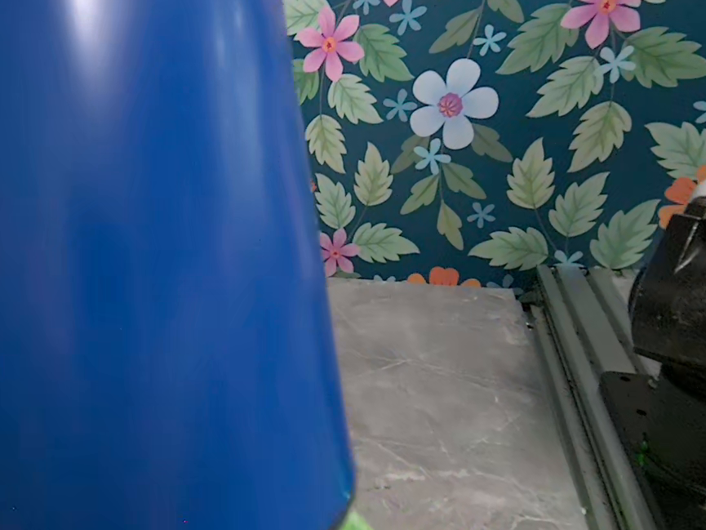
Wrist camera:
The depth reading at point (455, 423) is 454 mm.
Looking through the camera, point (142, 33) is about 57 mm away.
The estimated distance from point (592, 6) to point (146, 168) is 614 mm.
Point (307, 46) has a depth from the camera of 609 mm.
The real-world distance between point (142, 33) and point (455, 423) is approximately 429 mm.
